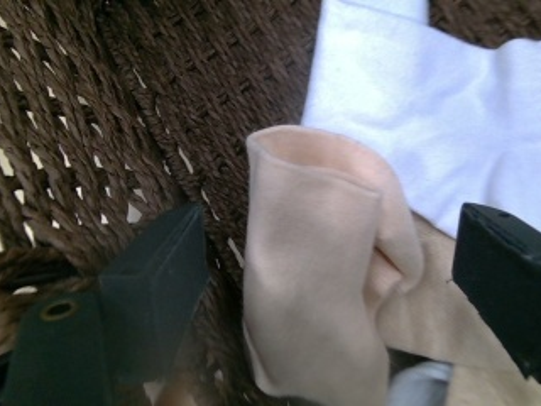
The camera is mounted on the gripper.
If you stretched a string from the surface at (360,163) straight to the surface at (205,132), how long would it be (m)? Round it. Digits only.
0.09
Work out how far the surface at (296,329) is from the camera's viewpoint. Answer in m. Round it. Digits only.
0.12
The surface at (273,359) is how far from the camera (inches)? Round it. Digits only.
5
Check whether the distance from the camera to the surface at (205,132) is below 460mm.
yes
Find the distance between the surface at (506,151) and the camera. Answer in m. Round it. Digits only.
0.14
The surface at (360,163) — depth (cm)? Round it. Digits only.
12
